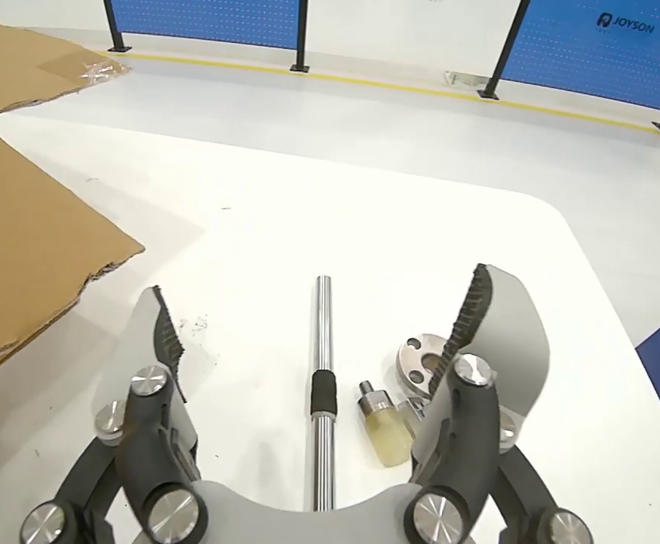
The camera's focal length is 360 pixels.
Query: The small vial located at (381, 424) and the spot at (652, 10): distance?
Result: ~330.3 centimetres
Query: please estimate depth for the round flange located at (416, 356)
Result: ~28.6 centimetres
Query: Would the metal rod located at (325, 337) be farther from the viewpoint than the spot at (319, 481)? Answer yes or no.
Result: yes
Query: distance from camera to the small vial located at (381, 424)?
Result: ~25.0 centimetres
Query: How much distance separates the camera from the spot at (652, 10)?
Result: ~218.2 centimetres
